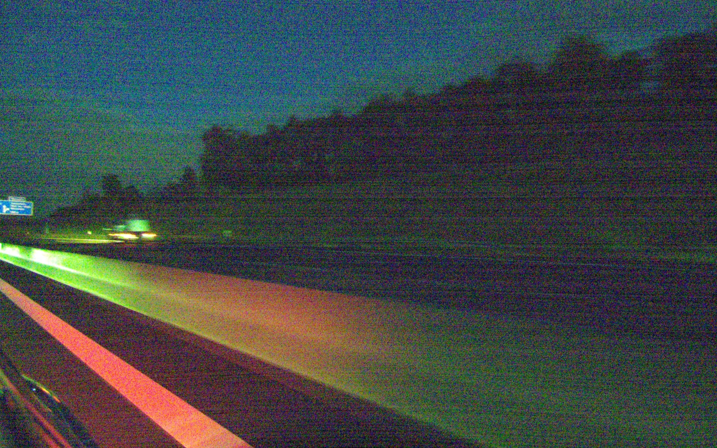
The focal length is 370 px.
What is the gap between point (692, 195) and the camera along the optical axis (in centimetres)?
2034

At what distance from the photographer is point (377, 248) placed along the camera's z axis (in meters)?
26.8

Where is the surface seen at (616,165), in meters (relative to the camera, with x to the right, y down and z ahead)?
(18.47, -3.88, 26.09)

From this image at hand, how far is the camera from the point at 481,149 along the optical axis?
50778mm

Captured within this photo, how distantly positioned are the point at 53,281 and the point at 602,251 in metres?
22.7

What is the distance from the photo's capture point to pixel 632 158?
26.3 meters

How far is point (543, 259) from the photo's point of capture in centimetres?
1653

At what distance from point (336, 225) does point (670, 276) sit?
88.4ft

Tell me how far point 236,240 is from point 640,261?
32427mm

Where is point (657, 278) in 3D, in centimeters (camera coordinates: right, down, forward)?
(854, 152, 1043)

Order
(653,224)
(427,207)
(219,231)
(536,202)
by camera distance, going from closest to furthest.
(653,224)
(536,202)
(427,207)
(219,231)

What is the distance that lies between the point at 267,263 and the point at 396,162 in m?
45.8

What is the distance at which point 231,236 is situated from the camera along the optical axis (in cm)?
4507

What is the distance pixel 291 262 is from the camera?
1727 cm

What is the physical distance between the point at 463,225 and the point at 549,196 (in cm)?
603

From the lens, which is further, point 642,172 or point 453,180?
point 453,180

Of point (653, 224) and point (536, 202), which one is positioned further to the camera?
point (536, 202)

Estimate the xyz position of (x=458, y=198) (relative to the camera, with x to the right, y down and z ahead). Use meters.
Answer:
(8.73, -1.92, 30.76)

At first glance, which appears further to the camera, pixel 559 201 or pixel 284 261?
pixel 559 201

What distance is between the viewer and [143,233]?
37839 millimetres

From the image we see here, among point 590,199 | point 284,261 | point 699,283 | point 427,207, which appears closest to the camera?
point 699,283

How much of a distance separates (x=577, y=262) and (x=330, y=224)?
23.7 metres

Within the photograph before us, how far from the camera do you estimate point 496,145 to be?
59241 millimetres
